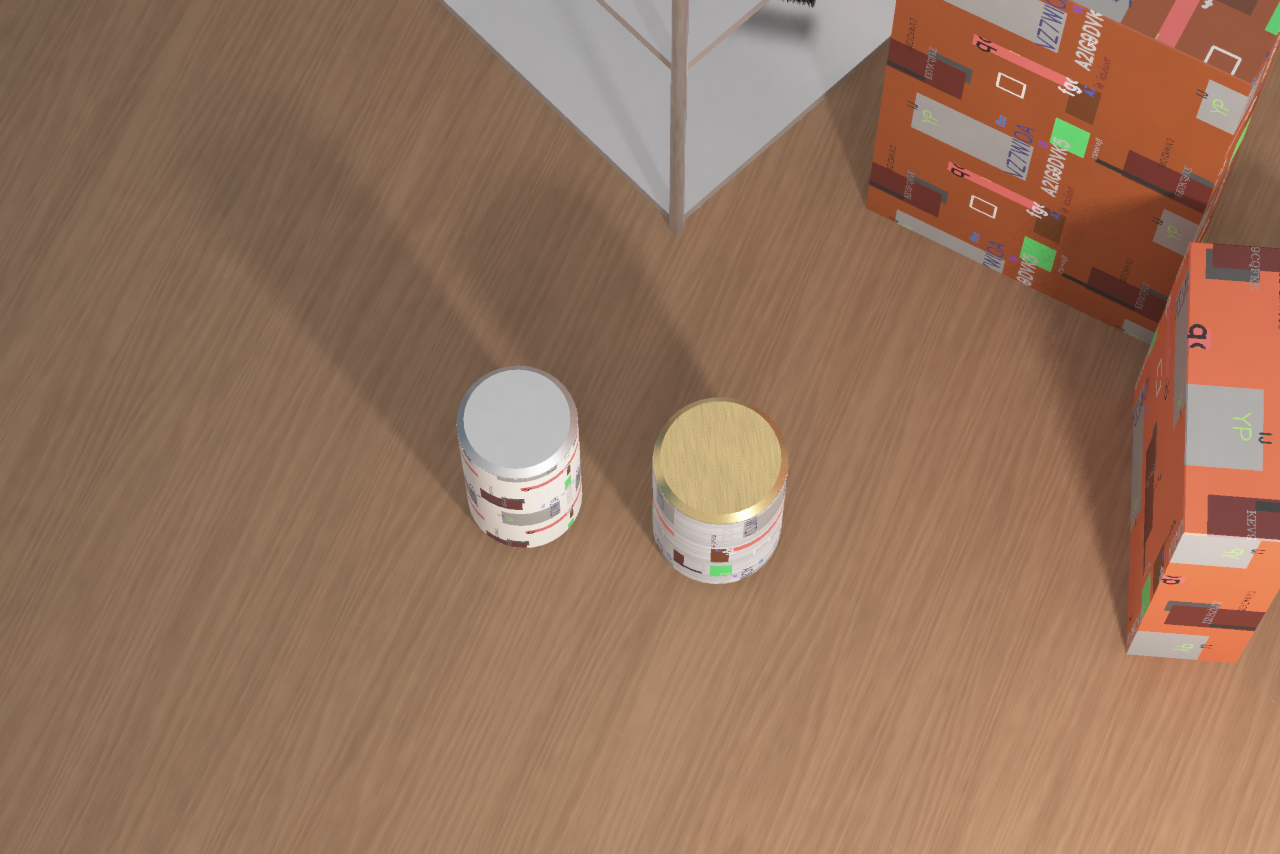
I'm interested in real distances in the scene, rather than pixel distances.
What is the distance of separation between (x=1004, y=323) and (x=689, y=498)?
26.5 centimetres

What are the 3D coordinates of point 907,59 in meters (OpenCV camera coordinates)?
(0.145, -0.199, 1.701)

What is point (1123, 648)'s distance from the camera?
5.859 ft

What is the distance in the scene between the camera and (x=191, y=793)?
175.7cm

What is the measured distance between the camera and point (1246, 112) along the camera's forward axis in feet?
5.29

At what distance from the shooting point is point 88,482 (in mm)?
1825

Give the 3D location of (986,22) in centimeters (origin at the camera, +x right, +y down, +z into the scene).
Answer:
(17.9, -20.9, 162.4)

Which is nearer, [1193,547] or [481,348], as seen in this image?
[1193,547]

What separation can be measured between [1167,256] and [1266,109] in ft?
0.69

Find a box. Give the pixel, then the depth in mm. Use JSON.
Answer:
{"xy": [1208, 460], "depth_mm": 1608}

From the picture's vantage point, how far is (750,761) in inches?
69.38

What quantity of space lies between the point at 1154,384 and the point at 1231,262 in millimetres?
123

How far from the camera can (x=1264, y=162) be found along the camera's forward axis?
1.90 meters

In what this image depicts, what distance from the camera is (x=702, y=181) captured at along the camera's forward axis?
188.5 centimetres

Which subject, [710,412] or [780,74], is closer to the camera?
[710,412]

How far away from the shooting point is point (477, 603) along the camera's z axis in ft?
5.89

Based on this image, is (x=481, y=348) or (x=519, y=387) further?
(x=481, y=348)

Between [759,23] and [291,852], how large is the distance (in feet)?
1.90
